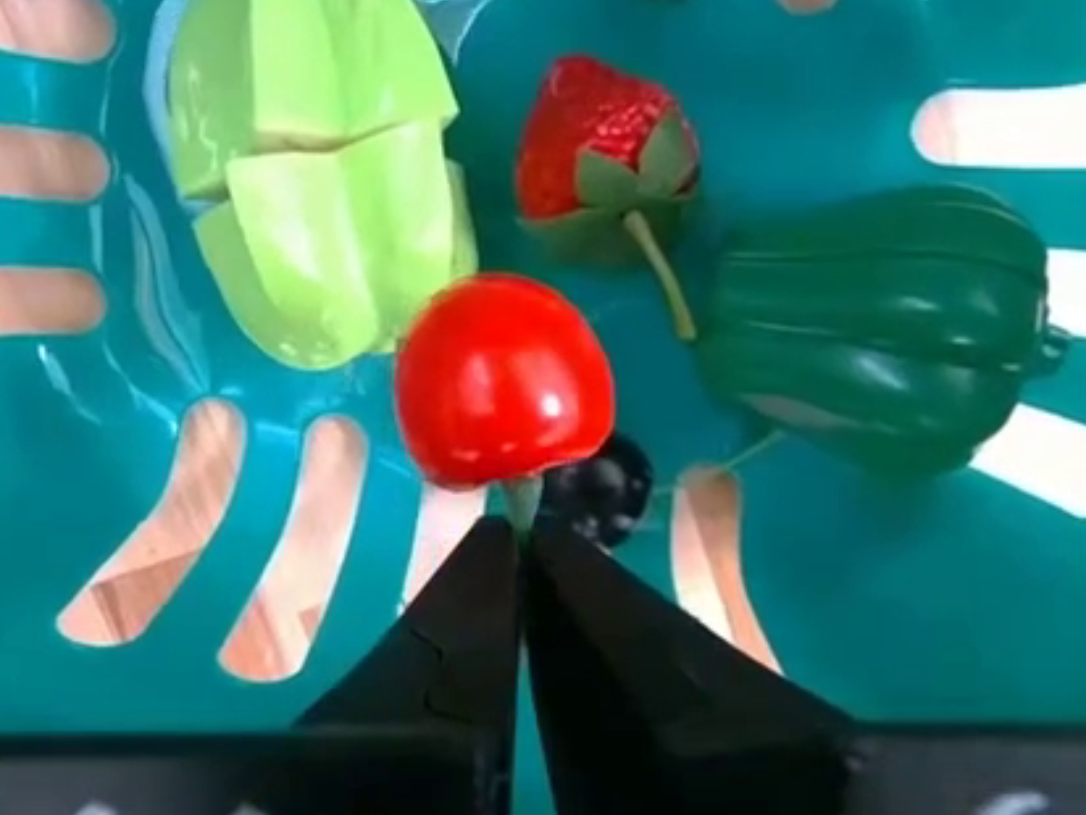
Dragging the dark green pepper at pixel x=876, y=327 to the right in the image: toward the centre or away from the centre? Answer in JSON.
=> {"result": "away from the centre"}
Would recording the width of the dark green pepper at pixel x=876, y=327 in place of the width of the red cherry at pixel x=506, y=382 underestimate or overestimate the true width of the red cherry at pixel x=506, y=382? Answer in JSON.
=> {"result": "overestimate"}
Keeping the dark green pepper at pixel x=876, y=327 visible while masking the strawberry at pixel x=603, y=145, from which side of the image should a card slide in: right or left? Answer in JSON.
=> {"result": "left"}
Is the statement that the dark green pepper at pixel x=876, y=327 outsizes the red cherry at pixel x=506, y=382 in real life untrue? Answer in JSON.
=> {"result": "no"}
